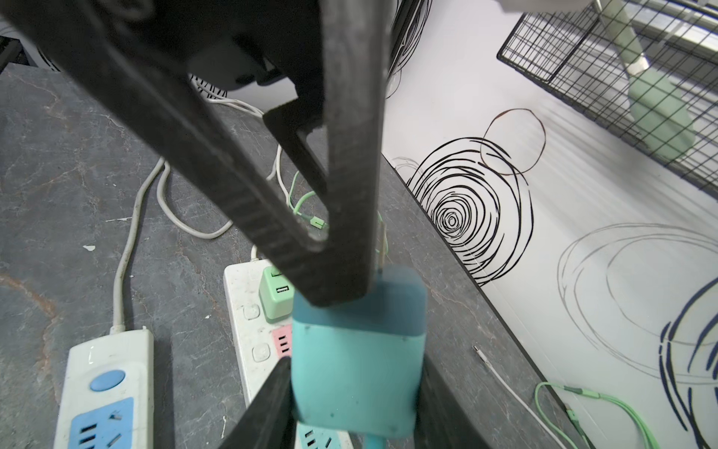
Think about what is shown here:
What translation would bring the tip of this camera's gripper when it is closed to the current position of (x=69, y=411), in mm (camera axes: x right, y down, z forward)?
(-203, 78, 87)

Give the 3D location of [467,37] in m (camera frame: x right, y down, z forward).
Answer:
(0.260, -0.386, 0.558)

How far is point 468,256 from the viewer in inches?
22.14

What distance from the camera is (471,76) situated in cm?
55.3

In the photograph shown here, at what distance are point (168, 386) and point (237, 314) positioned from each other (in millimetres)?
78

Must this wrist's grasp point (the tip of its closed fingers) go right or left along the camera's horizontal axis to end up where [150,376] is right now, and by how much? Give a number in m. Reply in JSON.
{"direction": "left", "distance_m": 0.171}

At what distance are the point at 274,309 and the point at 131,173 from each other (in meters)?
0.300

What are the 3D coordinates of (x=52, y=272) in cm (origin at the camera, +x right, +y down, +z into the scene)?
(-30.0, 4.7, 25.2)

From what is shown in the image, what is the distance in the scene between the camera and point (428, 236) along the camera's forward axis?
545 mm

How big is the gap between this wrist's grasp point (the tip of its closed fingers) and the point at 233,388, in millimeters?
220

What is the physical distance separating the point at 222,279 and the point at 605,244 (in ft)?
1.823

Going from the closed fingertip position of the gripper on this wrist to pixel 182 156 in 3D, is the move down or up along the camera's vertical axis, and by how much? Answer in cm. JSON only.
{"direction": "up", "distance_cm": 6.2}

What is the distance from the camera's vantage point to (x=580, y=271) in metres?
0.408

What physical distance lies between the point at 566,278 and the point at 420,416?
0.488 m

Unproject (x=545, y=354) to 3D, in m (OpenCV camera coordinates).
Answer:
(0.346, 0.220, 0.445)

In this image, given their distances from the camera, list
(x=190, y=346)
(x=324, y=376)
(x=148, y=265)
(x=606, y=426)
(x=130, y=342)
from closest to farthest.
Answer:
(x=324, y=376)
(x=130, y=342)
(x=190, y=346)
(x=148, y=265)
(x=606, y=426)

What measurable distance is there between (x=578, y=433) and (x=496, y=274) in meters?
0.248

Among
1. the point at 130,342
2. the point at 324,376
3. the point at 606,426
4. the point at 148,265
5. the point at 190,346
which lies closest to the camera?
the point at 324,376

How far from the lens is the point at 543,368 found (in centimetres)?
44.5

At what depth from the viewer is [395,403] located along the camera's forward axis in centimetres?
7.4

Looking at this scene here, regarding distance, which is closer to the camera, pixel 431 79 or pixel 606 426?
pixel 606 426

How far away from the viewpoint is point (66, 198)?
30.4cm

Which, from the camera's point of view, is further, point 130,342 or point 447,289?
point 447,289

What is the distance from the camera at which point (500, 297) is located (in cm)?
50.9

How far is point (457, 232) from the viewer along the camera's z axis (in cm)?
58.6

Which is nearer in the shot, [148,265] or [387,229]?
[148,265]

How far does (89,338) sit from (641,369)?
670 mm
